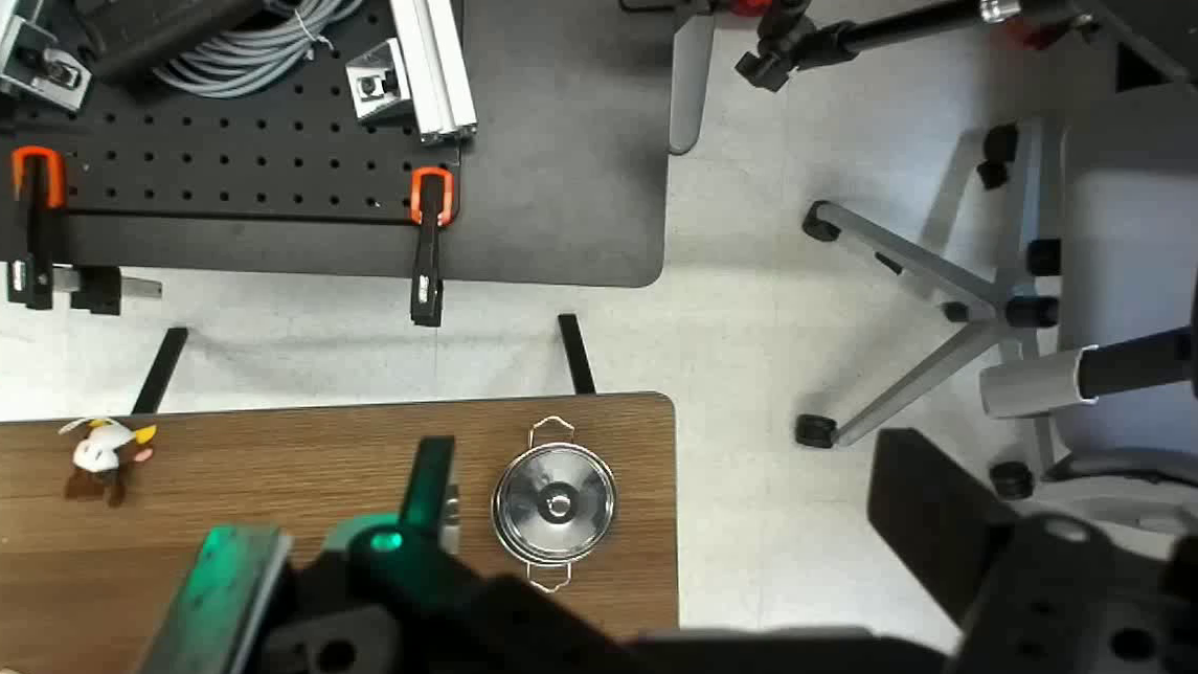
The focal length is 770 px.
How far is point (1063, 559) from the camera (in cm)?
11.0
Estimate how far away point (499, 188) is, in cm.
59.2
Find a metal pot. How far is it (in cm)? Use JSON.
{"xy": [554, 500], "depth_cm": 60.6}
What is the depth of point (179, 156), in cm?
54.4
